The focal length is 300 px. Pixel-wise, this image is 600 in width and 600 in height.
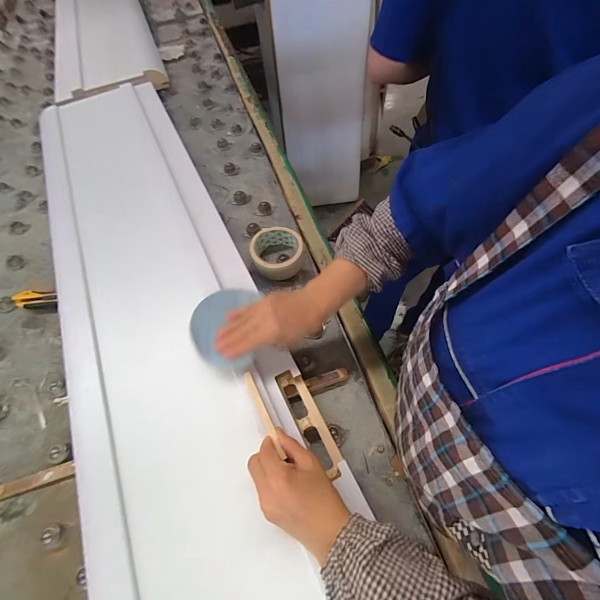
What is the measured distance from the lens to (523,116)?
8.47 inches

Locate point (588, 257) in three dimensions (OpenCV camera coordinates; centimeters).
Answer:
(15.0, -2.2, 15.8)

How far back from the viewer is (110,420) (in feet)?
1.315

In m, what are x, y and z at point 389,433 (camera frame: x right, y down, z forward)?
(0.124, 0.185, 0.421)

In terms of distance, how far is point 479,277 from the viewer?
234mm

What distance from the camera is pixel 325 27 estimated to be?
1173 millimetres

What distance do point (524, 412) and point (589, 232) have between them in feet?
0.355

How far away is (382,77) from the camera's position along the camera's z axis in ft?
1.771

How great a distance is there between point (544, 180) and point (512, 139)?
46 millimetres

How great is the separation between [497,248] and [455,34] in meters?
0.476

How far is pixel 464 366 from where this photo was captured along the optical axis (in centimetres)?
22.5

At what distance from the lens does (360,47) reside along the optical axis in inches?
50.41

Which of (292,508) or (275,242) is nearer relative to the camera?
(292,508)

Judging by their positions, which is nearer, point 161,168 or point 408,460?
point 408,460

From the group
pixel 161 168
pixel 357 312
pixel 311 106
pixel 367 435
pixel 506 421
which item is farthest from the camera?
pixel 311 106

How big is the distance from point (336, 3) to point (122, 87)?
0.844 metres

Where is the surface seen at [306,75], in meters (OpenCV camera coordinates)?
(0.028, -1.005, 1.360)

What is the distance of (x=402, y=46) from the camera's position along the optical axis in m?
0.497

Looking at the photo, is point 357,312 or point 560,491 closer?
point 560,491

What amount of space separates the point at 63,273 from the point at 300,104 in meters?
1.324

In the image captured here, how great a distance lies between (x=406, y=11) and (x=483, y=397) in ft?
1.818

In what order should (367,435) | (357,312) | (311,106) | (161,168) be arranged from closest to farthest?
(367,435) → (357,312) → (161,168) → (311,106)

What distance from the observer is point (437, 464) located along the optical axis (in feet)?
0.756
